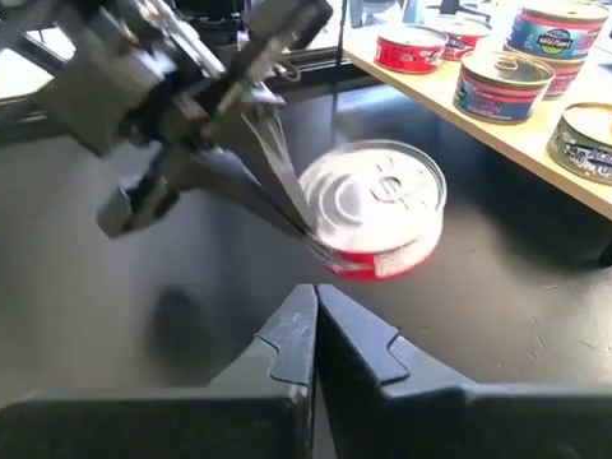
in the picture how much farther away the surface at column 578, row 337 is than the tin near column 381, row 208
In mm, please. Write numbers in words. fifty-four millimetres
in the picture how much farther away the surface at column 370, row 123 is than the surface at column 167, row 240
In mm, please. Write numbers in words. one hundred seventy-seven millimetres
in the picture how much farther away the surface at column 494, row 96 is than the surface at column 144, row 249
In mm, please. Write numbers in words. eighty-one millimetres
